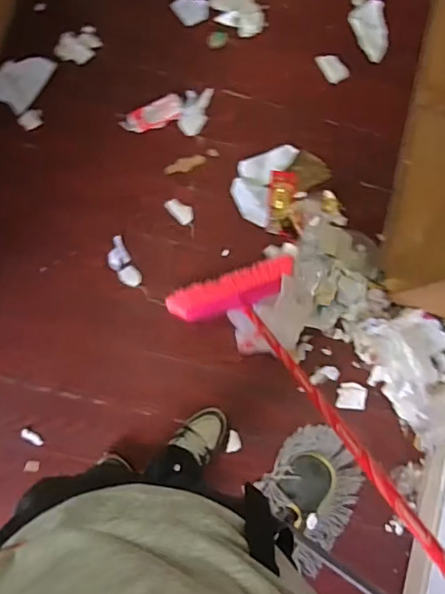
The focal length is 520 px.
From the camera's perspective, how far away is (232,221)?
4.577 feet

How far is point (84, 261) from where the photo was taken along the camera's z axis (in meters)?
1.356

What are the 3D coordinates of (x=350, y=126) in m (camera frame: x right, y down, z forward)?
(0.345, -0.459, 1.420)

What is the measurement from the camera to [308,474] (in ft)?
4.225

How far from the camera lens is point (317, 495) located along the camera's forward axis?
4.240 ft

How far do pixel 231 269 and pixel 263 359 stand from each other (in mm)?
251

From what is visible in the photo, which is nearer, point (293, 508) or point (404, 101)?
point (293, 508)

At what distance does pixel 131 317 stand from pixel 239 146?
546 mm

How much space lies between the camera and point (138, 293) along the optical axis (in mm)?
1332

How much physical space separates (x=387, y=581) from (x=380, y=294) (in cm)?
72.8

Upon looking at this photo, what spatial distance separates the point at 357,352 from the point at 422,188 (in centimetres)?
48.3

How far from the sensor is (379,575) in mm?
1298

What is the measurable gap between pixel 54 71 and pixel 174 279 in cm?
63.8

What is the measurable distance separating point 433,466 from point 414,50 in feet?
3.799

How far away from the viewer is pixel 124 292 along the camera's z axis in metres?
1.339

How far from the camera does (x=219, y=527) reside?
1.527 ft

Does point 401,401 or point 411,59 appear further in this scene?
point 411,59

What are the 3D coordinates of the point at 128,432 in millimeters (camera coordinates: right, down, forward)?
(-239, 343, 1318)

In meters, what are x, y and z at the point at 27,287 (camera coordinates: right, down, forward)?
(-0.494, -0.024, 1.327)

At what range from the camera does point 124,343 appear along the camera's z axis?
131.7cm
